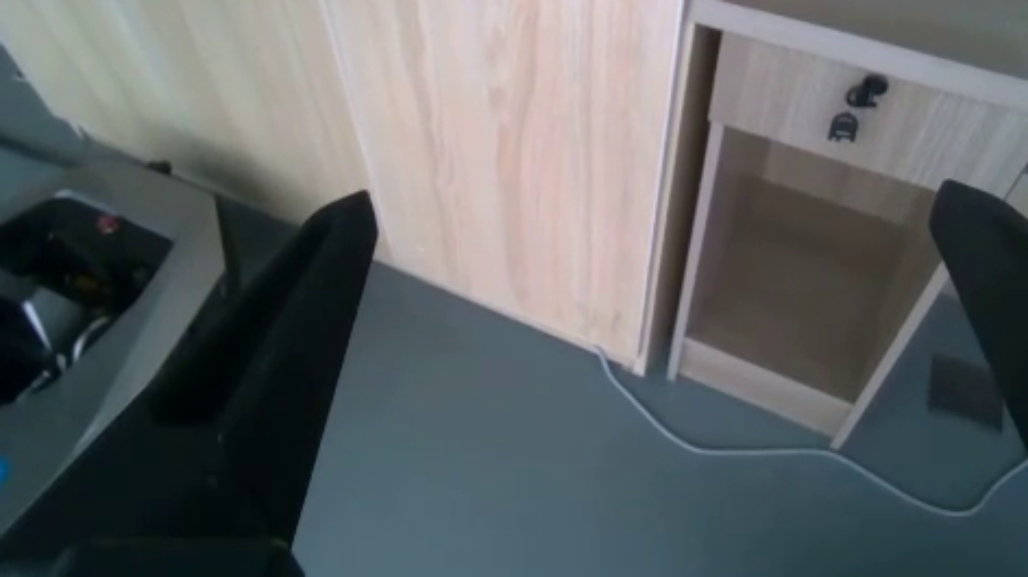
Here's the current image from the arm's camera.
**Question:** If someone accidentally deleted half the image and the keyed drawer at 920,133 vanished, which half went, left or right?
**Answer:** right

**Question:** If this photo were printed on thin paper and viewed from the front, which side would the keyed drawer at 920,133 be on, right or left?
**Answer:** right

